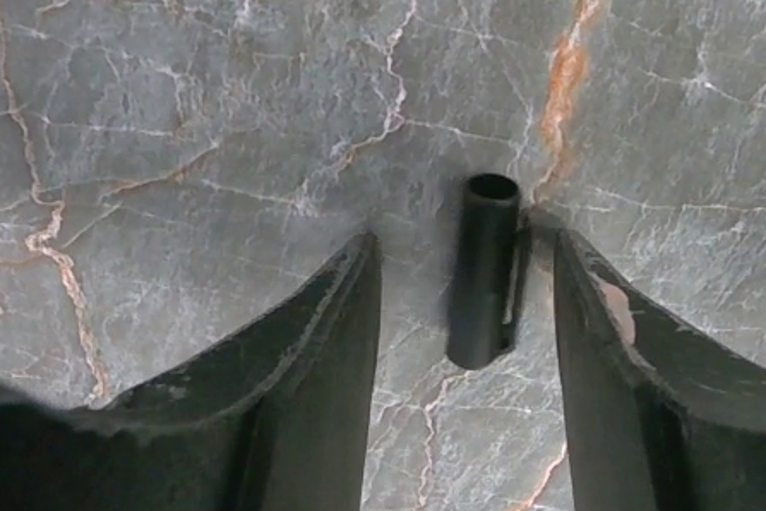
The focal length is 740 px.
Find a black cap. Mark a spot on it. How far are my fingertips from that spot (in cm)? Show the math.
Where the fingertips would meet: pixel (466, 248), depth ≈ 14.9 cm
Black cap: pixel (487, 264), depth ≈ 15.0 cm
Forward = object depth - fingertip depth = 15.0 - 14.9 = 0.1 cm
Right of the fingertips ≈ 0.4 cm
Down from the fingertips ≈ 0.4 cm
Straight-line distance = sqrt(forward^2 + right^2 + down^2) = sqrt(0.1^2 + 0.4^2 + 0.4^2) = 0.6 cm
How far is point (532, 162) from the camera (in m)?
0.142
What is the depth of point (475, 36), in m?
0.130
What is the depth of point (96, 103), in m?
0.133
